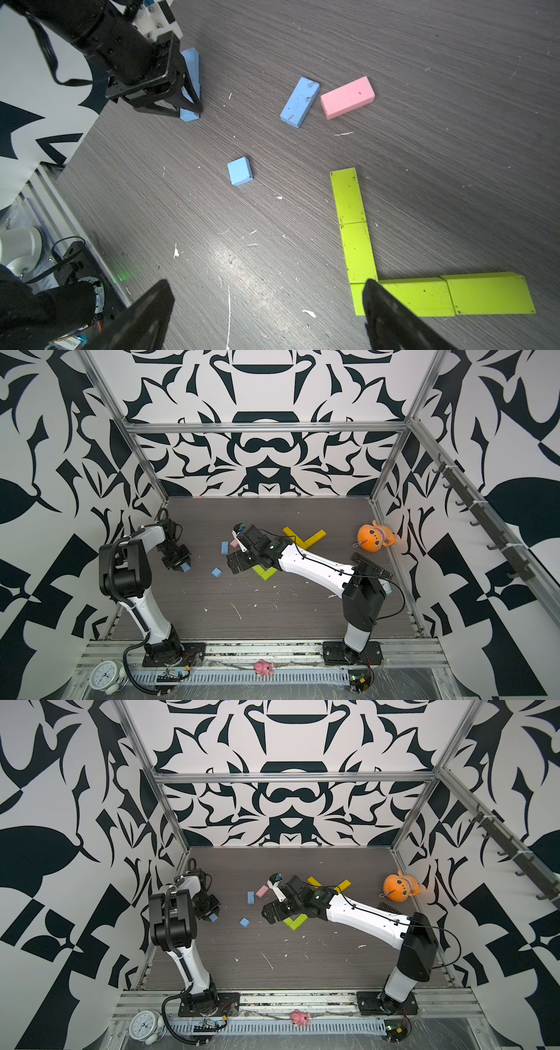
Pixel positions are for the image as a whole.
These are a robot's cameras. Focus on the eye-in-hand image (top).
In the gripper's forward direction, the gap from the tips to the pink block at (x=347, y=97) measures 20 cm.
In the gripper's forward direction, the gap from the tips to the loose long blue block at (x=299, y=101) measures 22 cm.
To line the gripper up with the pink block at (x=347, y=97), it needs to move 9 cm to the right.
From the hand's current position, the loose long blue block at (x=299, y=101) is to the right.
